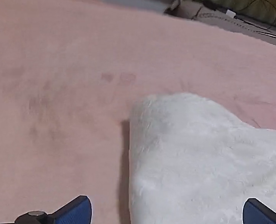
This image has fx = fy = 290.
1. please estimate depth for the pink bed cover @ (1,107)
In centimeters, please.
Close to 22.7 centimeters.
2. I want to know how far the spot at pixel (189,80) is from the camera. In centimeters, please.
Somewhere near 36.0 centimeters.
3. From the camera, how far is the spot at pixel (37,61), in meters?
It's roughly 0.308 meters from the lens.
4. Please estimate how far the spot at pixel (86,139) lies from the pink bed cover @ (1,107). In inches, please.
Around 3.2 inches.
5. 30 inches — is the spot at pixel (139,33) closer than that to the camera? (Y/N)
Y
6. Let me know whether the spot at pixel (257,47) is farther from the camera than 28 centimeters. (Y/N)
Y
